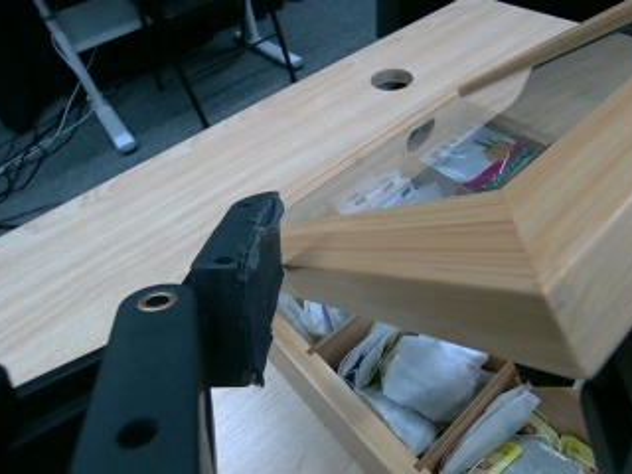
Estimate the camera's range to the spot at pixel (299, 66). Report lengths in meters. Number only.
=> 2.0
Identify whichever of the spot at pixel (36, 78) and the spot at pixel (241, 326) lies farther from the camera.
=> spot at pixel (36, 78)
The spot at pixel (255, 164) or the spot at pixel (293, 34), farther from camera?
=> spot at pixel (293, 34)
